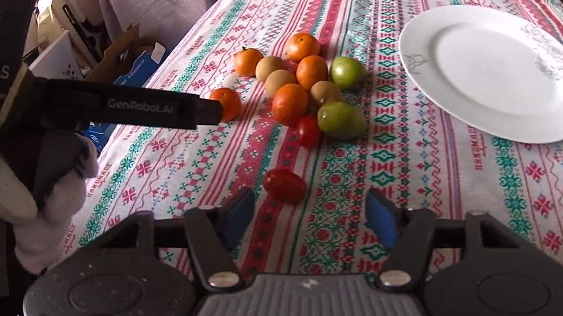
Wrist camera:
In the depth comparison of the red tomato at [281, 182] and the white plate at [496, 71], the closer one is the red tomato.
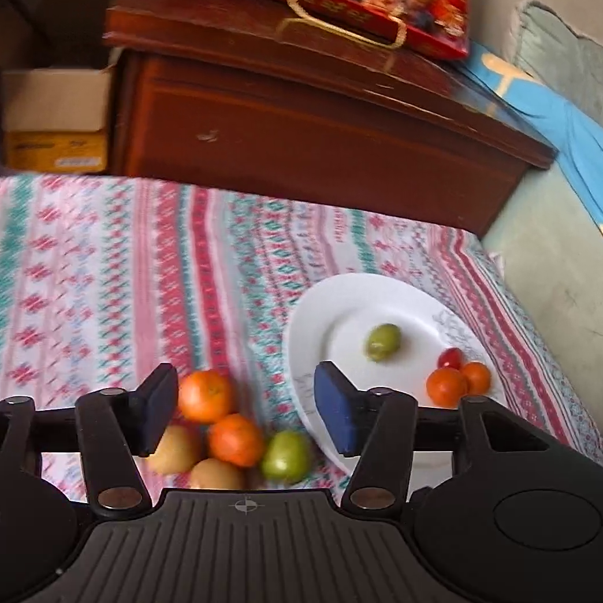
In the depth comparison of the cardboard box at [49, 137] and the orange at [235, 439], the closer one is the orange.
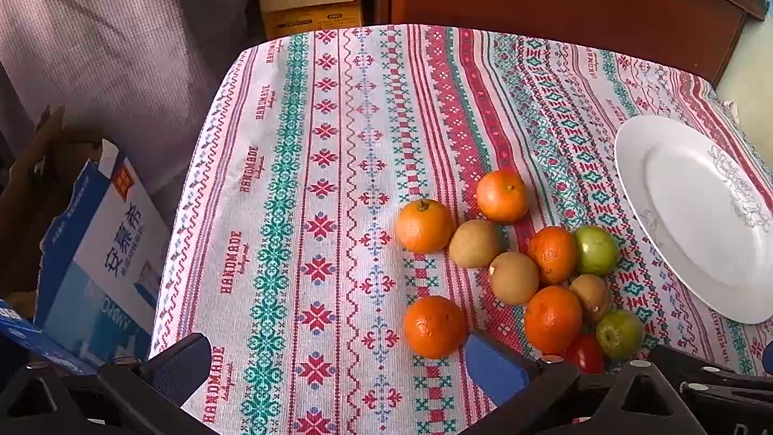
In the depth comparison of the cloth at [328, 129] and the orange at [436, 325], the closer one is the orange.
